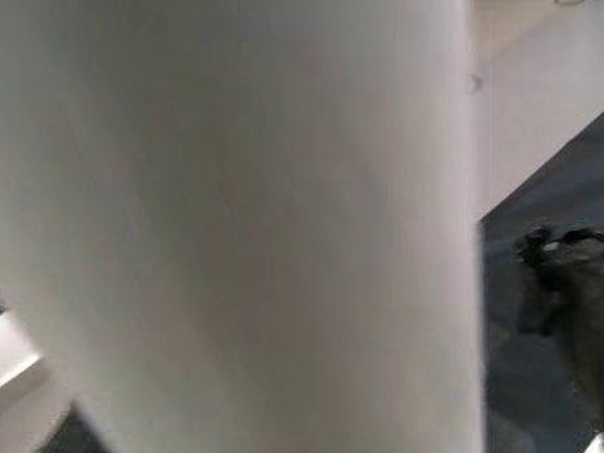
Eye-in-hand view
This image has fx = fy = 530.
**Question:** How far is the leg at [230, 229] from me, looking through this camera? [inches] No need to be exact.
**Answer:** about 2 inches

**Question:** Please report how much more distance separates the camera from the spot at [596, 307] than from the spot at [96, 107]. [inches] No need to be exact.
**Answer:** about 1 inch

**Question:** Camera distance of the spot at [28, 115]? [inches] No need to be exact.
**Answer:** about 2 inches

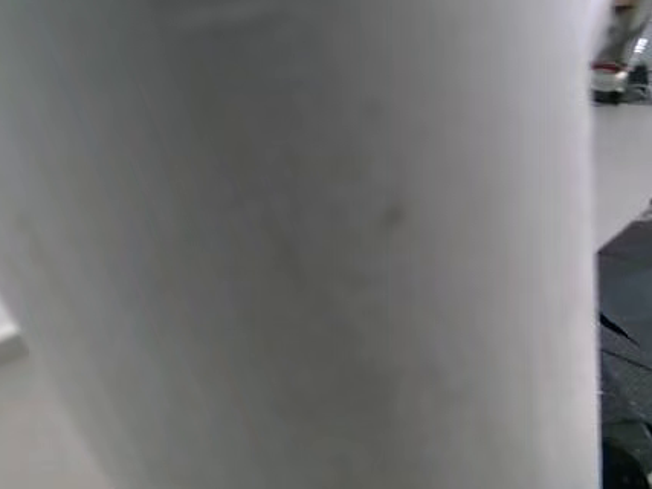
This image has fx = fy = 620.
**Question:** How far is the spot at [522, 265] from me, looking through this camera? [inches] No need to be exact.
**Answer:** about 2 inches

**Question:** Camera distance of the leg at [278, 246]? [inches] No need to be exact.
**Answer:** about 2 inches

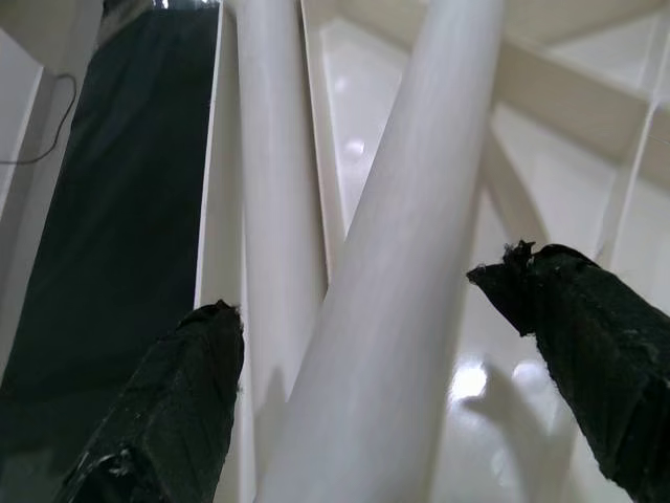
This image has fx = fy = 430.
**Question:** How far is the spot at [417, 150] from me, looking through this camera? [inches] No need to be exact.
**Answer:** about 6 inches

**Question:** Camera distance of the spot at [408, 230]? [inches] No need to be exact.
**Answer:** about 5 inches

